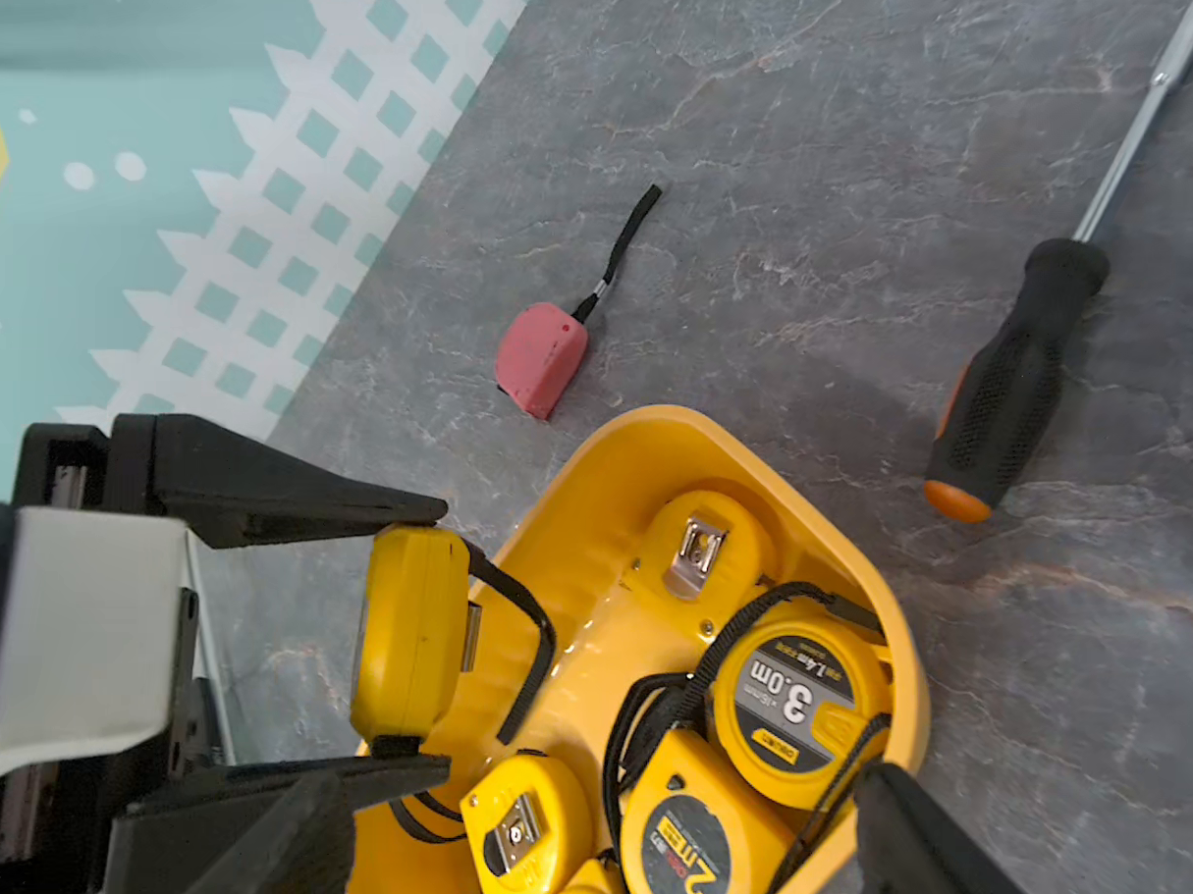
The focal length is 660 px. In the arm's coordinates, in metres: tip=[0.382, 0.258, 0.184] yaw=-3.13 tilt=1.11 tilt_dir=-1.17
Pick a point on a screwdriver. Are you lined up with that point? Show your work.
Screwdriver: at (1005, 395)
Spot straight below the gripper: (919, 839)
Error right in the picture: about 0.062 m
Error up in the picture: about 0.118 m
Picture right, in the arm's axes = (cos(yaw), sin(yaw)) = (cos(-3.13), sin(-3.13)) = (-1.000, -0.012)
Picture up, in the arm's axes = (-sin(yaw), cos(yaw)) = (0.012, -1.000)
Move = error right * picture right + error up * picture up = 0.062 * (-1.000, -0.012) + 0.118 * (0.012, -1.000) = (-0.061, -0.119) m
Goal = tip + move = (0.382, 0.258) + (-0.061, -0.119) = (0.321, 0.139) m
Length of the move = sqrt((-0.061)^2 + (-0.119)^2) = 0.134 m
Lined up (within 0.02 m)? 0.134 >= 0.02, so no
